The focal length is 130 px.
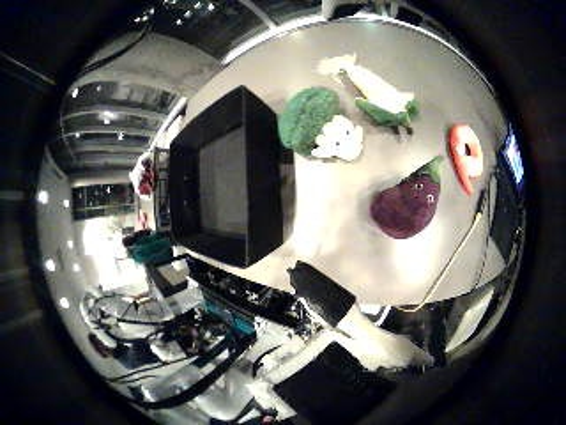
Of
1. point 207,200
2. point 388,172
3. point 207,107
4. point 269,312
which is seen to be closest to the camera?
point 388,172

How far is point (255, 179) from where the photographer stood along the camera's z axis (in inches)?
9.31

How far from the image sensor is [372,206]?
0.682 feet

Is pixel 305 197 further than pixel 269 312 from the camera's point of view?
No

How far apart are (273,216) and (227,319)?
51.0cm

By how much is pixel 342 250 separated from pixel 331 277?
75mm

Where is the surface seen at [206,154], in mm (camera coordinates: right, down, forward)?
(-306, -223, 478)

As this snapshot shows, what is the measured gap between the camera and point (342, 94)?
0.24 metres

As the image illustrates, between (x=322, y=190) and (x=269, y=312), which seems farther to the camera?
(x=269, y=312)

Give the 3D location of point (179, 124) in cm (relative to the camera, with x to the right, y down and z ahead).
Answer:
(-152.5, -127.3, 146.3)

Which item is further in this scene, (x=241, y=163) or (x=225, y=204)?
(x=225, y=204)

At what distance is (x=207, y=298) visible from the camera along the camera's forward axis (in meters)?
0.50

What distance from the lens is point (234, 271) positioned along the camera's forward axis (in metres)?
0.47

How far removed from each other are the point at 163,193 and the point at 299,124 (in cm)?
365.0

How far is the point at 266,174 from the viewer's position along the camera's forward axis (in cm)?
27.1

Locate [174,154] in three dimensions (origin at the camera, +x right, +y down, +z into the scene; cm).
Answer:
(-41.6, -21.2, 40.7)

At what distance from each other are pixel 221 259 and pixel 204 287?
39.8 centimetres

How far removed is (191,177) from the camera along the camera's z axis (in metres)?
0.48

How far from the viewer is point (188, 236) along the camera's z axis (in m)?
0.46

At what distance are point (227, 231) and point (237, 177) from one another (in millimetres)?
188

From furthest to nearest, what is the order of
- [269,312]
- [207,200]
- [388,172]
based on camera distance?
1. [207,200]
2. [269,312]
3. [388,172]

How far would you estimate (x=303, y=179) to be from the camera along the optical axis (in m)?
0.31

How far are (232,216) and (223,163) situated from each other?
18.8 centimetres
